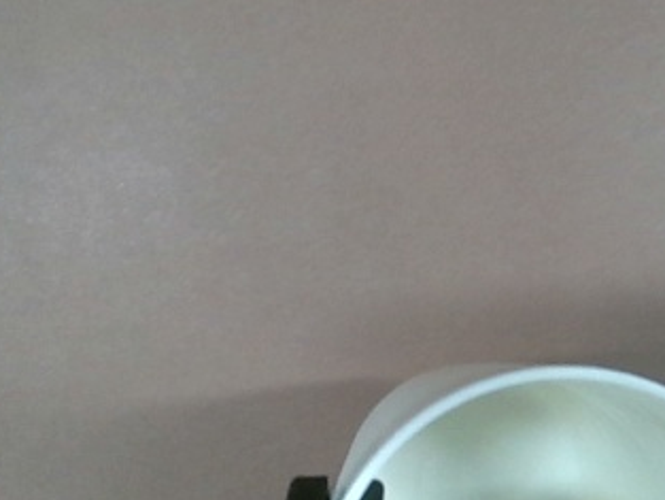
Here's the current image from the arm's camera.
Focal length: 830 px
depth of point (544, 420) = 20.0 cm
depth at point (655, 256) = 23.3 cm
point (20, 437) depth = 24.4 cm
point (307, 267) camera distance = 23.9 cm
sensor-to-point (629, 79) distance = 23.4 cm
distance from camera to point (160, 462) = 24.1 cm
